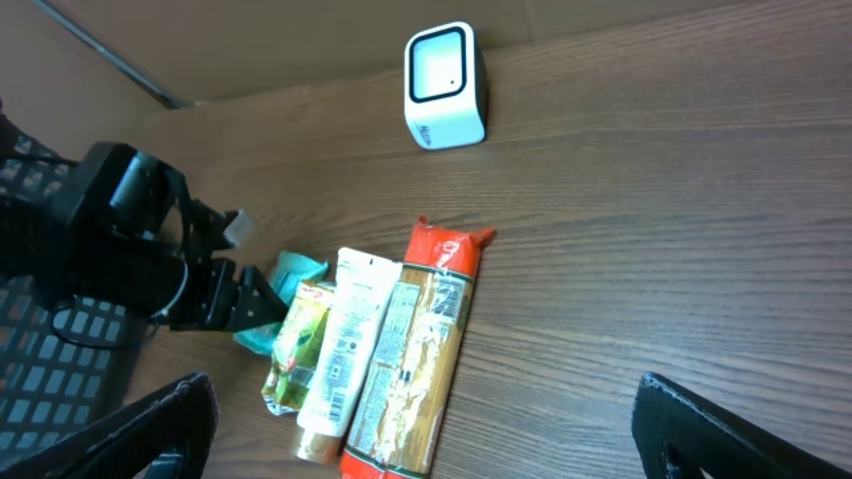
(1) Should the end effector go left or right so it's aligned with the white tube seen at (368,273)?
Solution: Measured against the claw, the white tube seen at (368,273) lies left.
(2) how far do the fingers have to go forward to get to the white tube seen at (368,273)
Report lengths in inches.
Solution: Only counting the approach direction, the white tube seen at (368,273) is forward of the fingertip plane by 13.3 inches.
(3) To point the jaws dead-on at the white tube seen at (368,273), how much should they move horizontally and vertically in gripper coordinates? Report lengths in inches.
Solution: The sideways and vertical offset from the gripper's axis to the white tube seen at (368,273) is 2.4 inches to the left and 6.3 inches down.
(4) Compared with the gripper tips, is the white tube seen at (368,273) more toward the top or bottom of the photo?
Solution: The white tube seen at (368,273) is nearer the top of the photo than the gripper tips.
